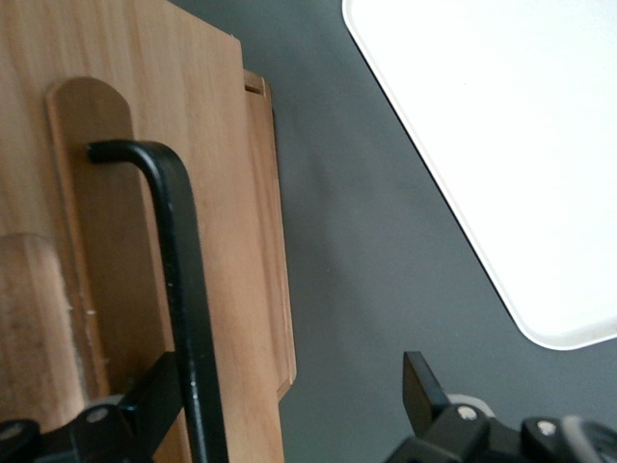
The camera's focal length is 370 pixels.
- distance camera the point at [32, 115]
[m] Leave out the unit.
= 0.123
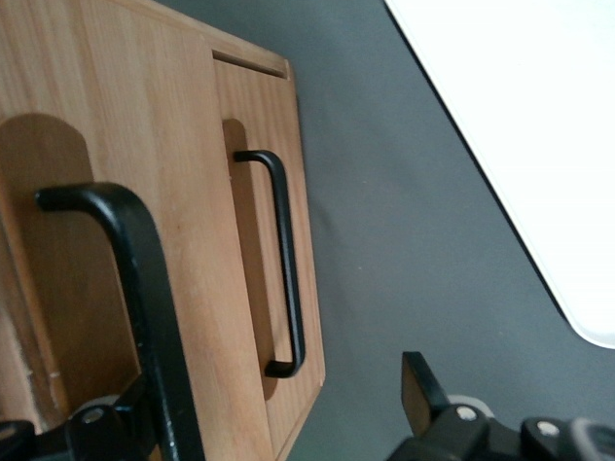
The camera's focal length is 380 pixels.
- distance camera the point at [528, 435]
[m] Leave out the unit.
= 0.087
